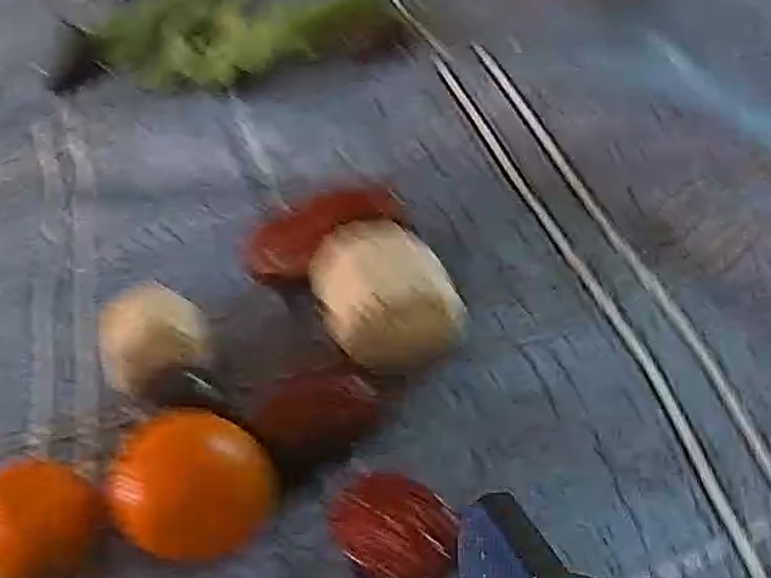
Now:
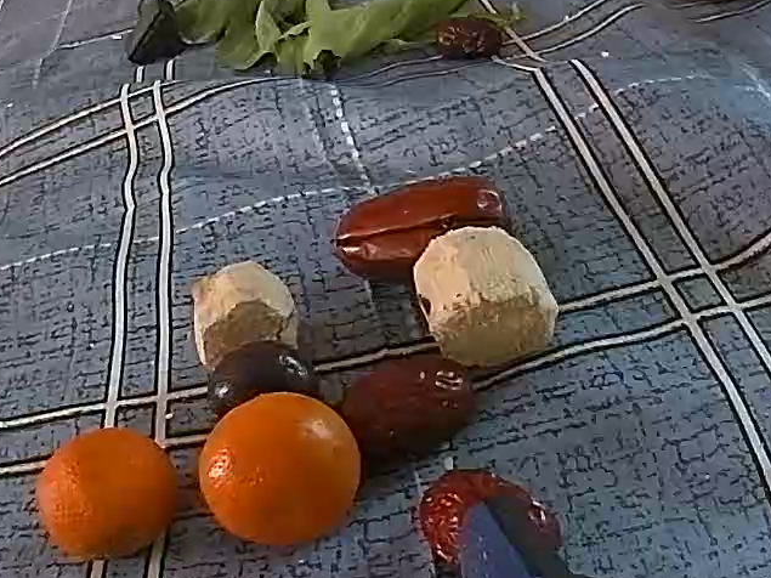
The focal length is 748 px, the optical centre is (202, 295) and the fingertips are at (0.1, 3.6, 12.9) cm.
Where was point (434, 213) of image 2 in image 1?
[340, 221]
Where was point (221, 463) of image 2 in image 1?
[137, 485]
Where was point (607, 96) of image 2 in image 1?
[514, 86]
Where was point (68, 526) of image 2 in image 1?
out of view
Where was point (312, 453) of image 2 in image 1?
[224, 469]
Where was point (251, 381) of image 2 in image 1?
[166, 404]
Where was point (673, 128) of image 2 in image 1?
[582, 110]
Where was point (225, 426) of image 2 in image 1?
[141, 449]
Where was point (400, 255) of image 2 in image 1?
[305, 266]
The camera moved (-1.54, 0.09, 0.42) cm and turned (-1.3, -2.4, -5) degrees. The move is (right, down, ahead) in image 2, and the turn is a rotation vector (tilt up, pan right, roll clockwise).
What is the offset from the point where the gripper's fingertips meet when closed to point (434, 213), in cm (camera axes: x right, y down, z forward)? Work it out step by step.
In image 1: (340, 221)
Lens distortion: too large to triangulate
Depth by eye ≈ 18.6 cm
Right of the camera ≈ 6.0 cm
Down from the camera ≈ -2.1 cm
Offset = (right, down, depth) - fingertips = (6.0, -2.1, 18.6) - (0.1, 3.6, 12.9) = (5.9, -5.7, 5.7) cm
Between the fingers? no
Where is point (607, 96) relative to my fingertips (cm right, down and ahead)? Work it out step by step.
In image 1: (514, 86)
Lens distortion: too large to triangulate
Depth by eye ≈ 21.2 cm
Right of the camera ≈ 13.2 cm
Down from the camera ≈ -6.5 cm
Offset = (right, down, depth) - fingertips = (13.2, -6.5, 21.2) - (0.1, 3.6, 12.9) = (13.1, -10.1, 8.3) cm
Between the fingers? no
